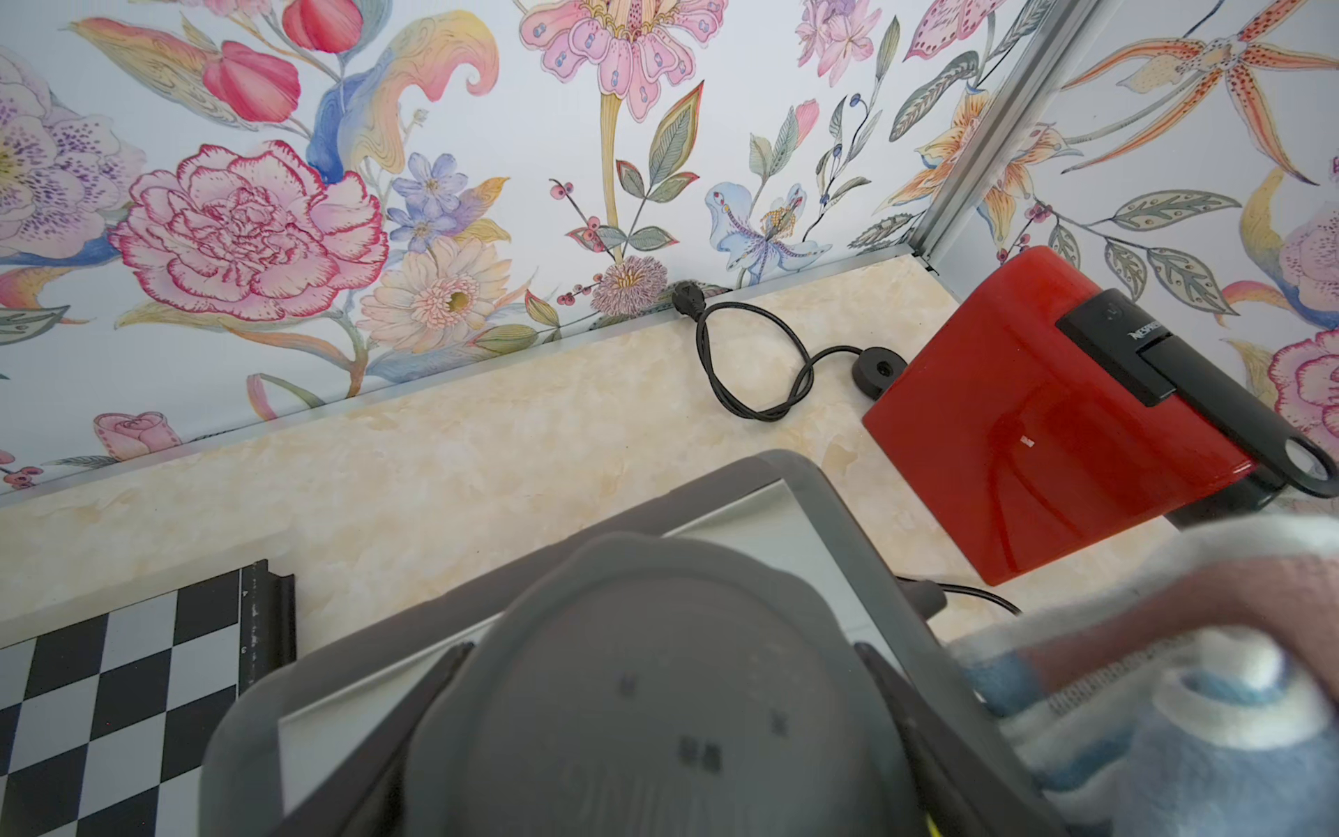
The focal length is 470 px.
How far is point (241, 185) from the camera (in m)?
0.300
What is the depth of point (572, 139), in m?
0.371
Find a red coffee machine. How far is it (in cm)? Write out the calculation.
Location: (1057, 425)
Endpoints: (1001, 582), (1188, 346)
Size in pixels = √((1188 − 1001)² + (582 − 346)²) = 301 px
True size ≈ 21.1 cm
Depth = focal length × true size ÷ size in pixels = 470 × 21.1 ÷ 301 = 32.9 cm
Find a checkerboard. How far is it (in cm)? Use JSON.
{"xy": [118, 690], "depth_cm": 28.1}
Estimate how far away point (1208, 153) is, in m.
0.438
